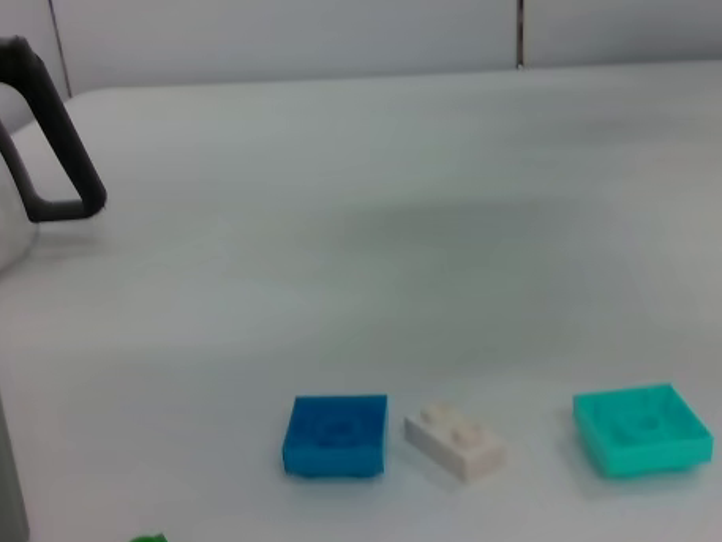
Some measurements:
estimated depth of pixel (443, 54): 78.6 cm
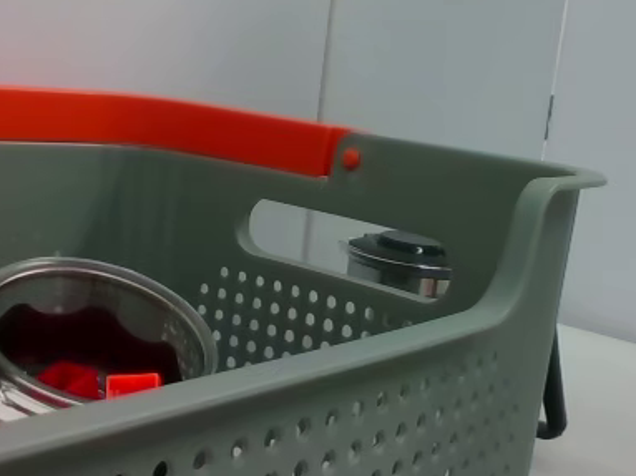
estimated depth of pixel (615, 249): 93.5 cm
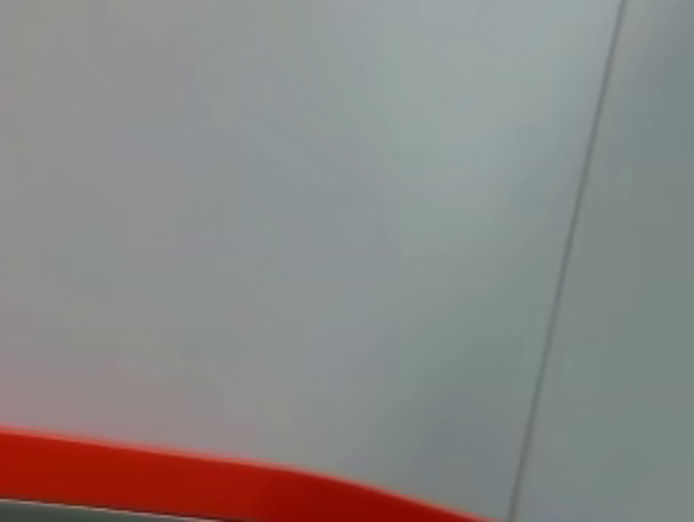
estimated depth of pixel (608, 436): 75.6 cm
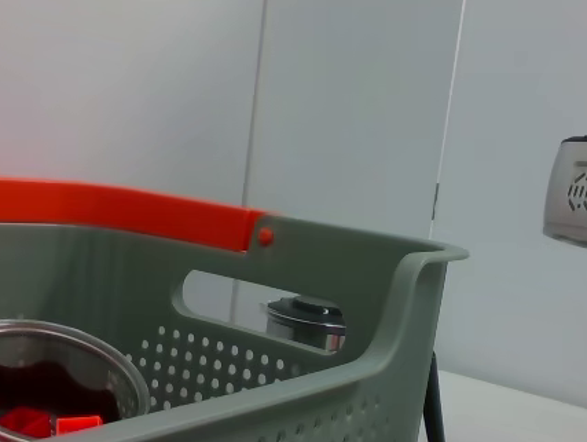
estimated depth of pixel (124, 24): 52.4 cm
